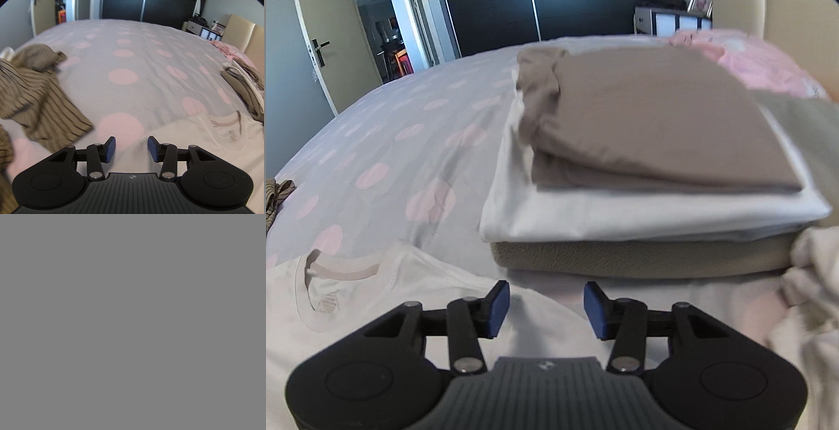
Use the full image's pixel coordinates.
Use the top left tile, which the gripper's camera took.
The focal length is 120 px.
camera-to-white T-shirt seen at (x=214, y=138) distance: 7.7 inches
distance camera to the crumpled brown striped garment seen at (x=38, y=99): 6.4 inches
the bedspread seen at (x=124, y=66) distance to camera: 12.9 inches
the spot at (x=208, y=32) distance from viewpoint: 44.6 inches
